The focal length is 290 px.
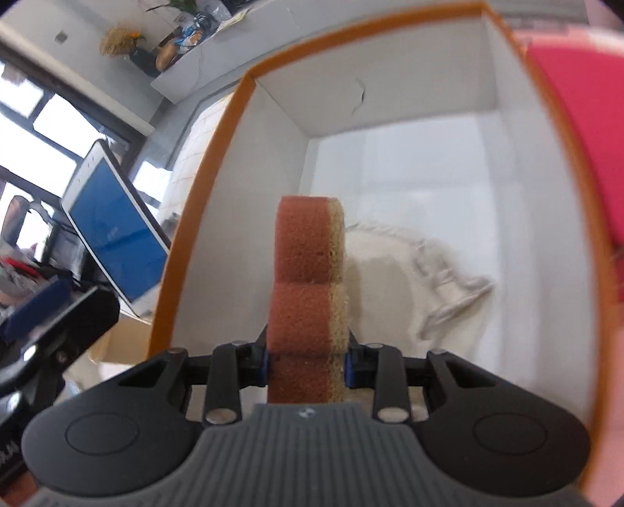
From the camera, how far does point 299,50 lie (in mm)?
184

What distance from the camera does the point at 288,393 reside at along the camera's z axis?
0.099m

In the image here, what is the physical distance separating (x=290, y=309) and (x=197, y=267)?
0.340 feet

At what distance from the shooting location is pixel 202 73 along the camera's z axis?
159.1 cm

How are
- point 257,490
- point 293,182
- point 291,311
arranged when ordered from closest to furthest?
point 257,490, point 291,311, point 293,182

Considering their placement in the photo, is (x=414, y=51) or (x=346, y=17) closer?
(x=414, y=51)

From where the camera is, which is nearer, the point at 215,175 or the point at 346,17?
the point at 215,175

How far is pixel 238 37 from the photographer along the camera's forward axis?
1.293 m

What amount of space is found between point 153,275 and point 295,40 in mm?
1583

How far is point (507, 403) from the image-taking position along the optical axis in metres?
0.053

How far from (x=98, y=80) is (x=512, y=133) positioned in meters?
2.549

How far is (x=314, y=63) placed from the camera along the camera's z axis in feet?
0.629

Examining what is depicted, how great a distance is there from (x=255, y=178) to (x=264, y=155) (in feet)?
0.085

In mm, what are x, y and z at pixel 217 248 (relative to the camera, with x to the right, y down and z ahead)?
(-65, -10, 201)

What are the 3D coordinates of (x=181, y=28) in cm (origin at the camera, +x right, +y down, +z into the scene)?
(-88.4, -163.3, 139.2)

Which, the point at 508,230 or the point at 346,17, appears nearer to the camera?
the point at 508,230

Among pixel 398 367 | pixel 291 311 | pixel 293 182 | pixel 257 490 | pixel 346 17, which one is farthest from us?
pixel 346 17

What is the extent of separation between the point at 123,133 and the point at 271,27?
148.8 cm

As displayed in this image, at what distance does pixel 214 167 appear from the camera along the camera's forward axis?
0.647 ft

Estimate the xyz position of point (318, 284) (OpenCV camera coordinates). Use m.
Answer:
(0.004, 0.008, 0.111)

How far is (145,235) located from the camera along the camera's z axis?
0.947ft

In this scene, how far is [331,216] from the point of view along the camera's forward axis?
0.380 ft
